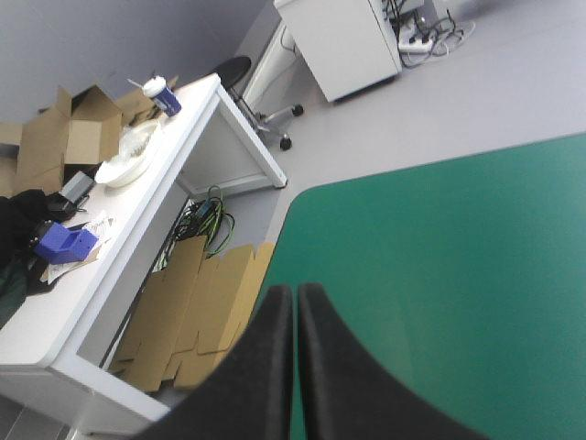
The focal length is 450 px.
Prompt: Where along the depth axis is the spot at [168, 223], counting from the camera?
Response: 2206 mm

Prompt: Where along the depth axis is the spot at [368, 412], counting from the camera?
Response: 64 mm

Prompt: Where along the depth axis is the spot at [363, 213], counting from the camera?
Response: 505 mm

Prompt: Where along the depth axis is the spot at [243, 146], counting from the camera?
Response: 2029 mm

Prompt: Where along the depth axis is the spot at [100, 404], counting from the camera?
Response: 1238 mm

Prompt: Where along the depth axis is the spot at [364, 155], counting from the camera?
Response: 2027 mm

